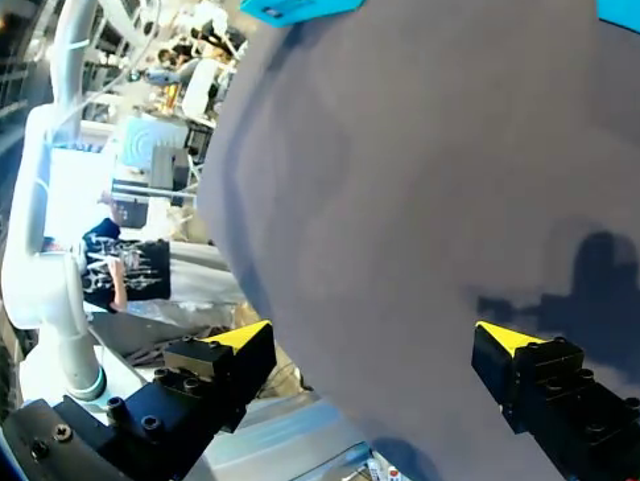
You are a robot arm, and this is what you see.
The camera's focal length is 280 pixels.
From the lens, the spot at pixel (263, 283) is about fifty-five centimetres away.
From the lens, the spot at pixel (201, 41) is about one hundred eighty-eight centimetres away.
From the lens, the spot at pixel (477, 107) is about twenty-four centimetres away.
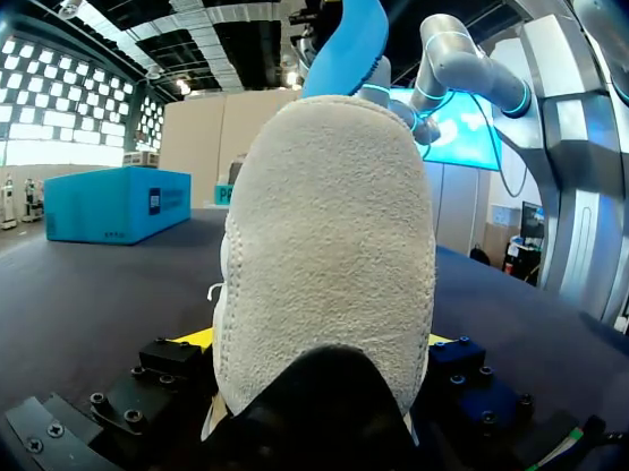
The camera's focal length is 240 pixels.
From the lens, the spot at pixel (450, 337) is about sixteen centimetres away.
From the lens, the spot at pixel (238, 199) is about six centimetres away.
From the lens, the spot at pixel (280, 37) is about four hundred one centimetres away.
